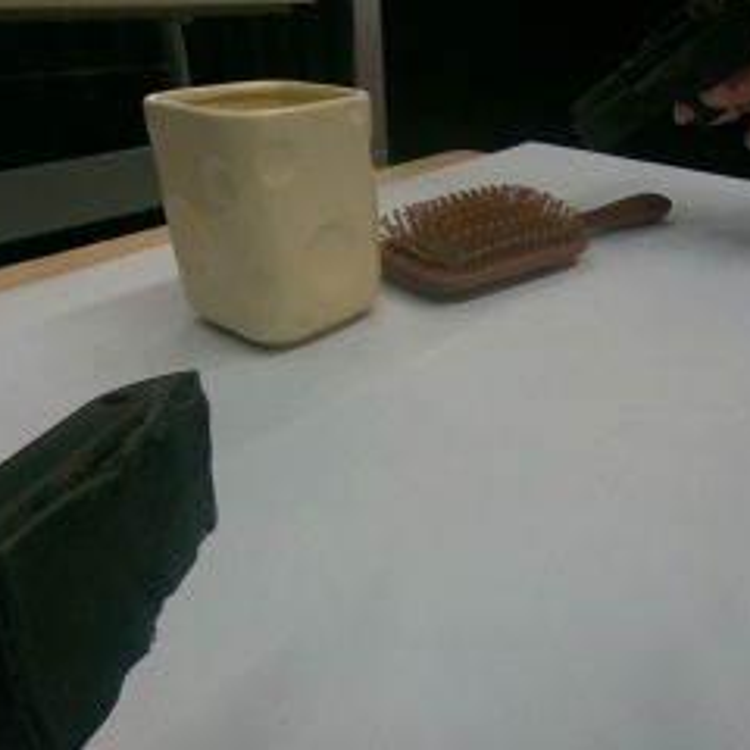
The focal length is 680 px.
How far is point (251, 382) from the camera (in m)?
0.30
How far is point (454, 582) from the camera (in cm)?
20.5
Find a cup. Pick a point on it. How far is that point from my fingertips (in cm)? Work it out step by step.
Where the fingertips would meet: pixel (538, 420), depth ≈ 11.4 cm
Cup: pixel (257, 142), depth ≈ 27.5 cm
Ahead = object depth - fingertip depth = 27.5 - 11.4 = 16.1 cm
Right of the fingertips ≈ -10.0 cm
Down from the fingertips ≈ -10.2 cm
Straight-line distance = sqrt(ahead^2 + right^2 + down^2) = sqrt(16.1^2 + (-10.0)^2 + (-10.2)^2) = 21.5 cm
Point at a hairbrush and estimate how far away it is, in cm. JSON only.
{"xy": [473, 239], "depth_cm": 38.9}
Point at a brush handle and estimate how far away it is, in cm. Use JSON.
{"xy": [639, 210], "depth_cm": 48.9}
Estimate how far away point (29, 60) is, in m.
1.64
